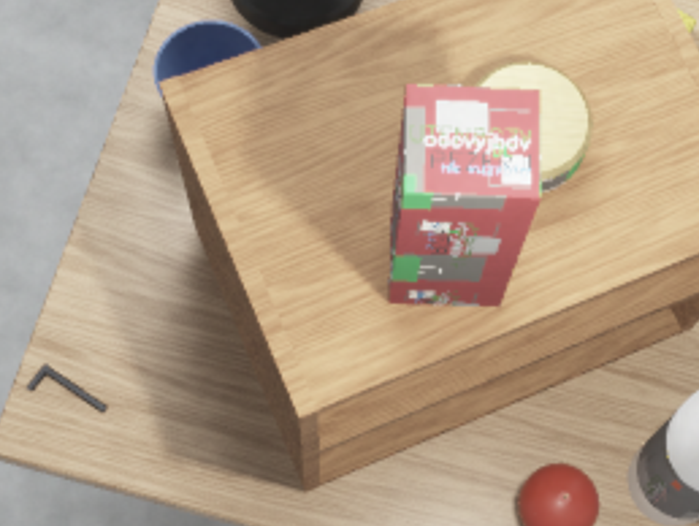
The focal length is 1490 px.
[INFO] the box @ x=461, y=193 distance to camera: 777 millimetres.
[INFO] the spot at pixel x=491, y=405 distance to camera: 1217 millimetres.
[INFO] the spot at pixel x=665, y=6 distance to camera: 1037 millimetres.
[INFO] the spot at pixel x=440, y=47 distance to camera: 1024 millimetres.
